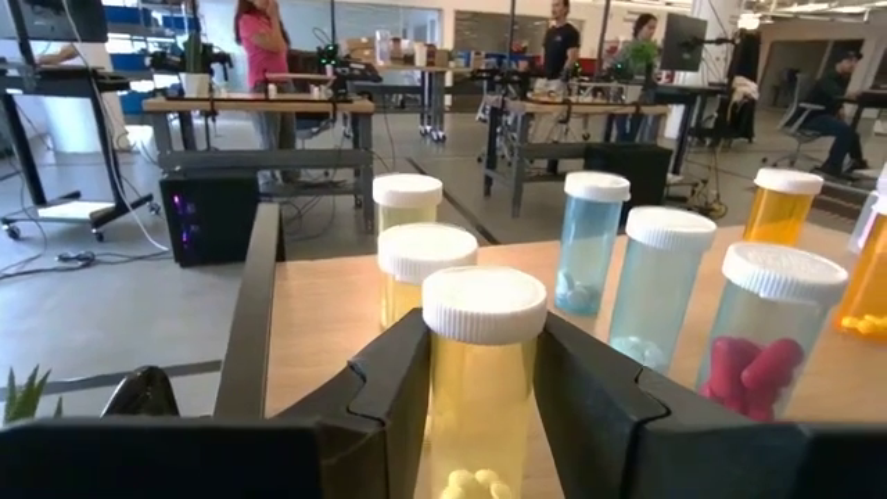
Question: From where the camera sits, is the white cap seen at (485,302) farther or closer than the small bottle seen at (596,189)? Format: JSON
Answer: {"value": "closer"}

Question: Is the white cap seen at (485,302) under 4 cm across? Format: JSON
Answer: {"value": true}

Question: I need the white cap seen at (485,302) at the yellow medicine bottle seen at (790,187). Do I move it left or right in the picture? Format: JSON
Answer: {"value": "right"}

